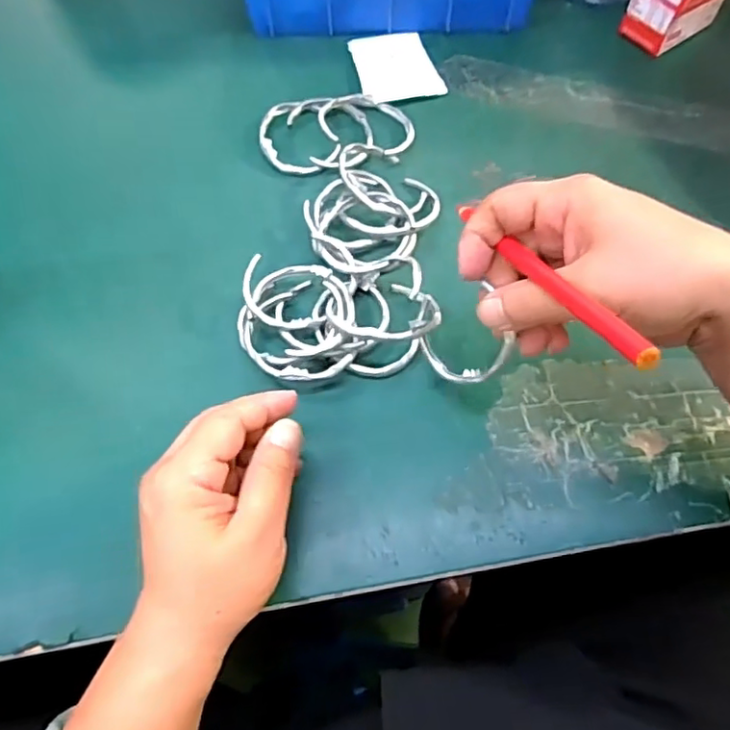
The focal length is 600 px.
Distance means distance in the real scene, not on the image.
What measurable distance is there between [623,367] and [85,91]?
43.5 centimetres

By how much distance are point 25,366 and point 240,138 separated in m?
0.213

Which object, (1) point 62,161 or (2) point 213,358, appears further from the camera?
(1) point 62,161

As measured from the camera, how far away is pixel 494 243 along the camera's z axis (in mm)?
284

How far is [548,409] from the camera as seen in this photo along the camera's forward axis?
345 mm

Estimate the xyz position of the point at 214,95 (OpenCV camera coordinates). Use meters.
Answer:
(-0.115, -0.207, 0.450)

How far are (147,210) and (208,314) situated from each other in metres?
0.095

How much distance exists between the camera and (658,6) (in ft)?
1.420

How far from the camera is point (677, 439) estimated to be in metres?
0.336

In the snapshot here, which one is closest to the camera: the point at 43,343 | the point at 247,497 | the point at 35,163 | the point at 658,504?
the point at 247,497

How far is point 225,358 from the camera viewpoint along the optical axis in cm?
35.9

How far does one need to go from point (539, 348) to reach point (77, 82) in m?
0.408

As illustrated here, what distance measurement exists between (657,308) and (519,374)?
4.59 inches

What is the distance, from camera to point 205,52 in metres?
0.472

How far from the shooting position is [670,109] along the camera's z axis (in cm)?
43.8

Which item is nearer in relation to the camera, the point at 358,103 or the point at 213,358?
the point at 213,358

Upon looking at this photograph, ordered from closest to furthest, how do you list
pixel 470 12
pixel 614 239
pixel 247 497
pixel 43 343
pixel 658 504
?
pixel 614 239, pixel 247 497, pixel 658 504, pixel 43 343, pixel 470 12

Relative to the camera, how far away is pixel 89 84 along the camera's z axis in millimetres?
456

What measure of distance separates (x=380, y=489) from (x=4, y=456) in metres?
0.209

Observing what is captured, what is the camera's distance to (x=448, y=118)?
43.4 cm

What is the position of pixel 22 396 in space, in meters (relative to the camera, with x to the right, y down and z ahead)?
(-0.198, 0.018, 0.344)

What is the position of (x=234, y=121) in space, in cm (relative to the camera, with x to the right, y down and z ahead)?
(-9.7, -18.1, 43.6)

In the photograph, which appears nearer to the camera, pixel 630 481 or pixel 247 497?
pixel 247 497
